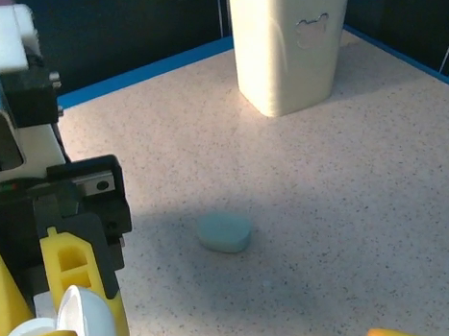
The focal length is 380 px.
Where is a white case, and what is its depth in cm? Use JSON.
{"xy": [287, 18], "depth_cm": 45.0}
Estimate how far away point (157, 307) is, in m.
0.38
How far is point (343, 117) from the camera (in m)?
0.54
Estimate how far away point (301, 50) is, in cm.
49.1
